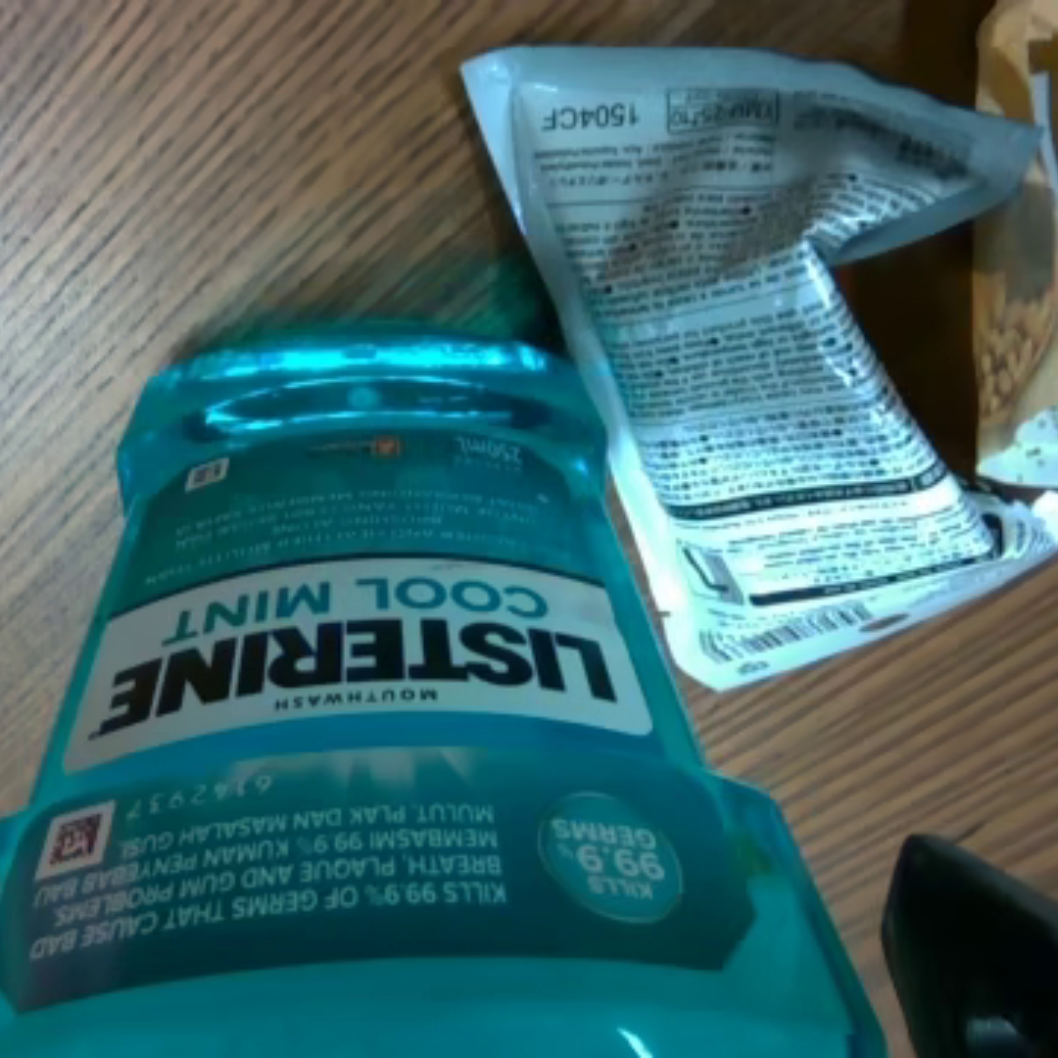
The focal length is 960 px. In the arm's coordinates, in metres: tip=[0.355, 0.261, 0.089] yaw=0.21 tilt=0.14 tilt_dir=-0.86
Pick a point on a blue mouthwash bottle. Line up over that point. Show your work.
Blue mouthwash bottle: pixel (386, 841)
Where the gripper would land: (398, 432)
Gap right in the image ≈ -0.005 m
Gap up in the image ≈ 0.027 m (measured in the arm's xy plane; from this camera angle, the point appears below the landing spot)
Image right, in the arm's axes = (cos(yaw), sin(yaw)) = (cos(0.21), sin(0.21)) = (0.978, 0.208)
Image up, in the arm's axes = (-sin(yaw), cos(yaw)) = (-0.208, 0.978)
Move = gap right × image right + gap up × image up = -0.005 × (0.978, 0.208) + 0.027 × (-0.208, 0.978) = (-0.011, 0.025) m
New position = tip + move = (0.355, 0.261) + (-0.011, 0.025) = (0.344, 0.286) m
Distance to move = √((-0.011)² + 0.025²) = 0.027 m
Lined up before the move (within 0.02 m)? 0.027 ≥ 0.02, so no
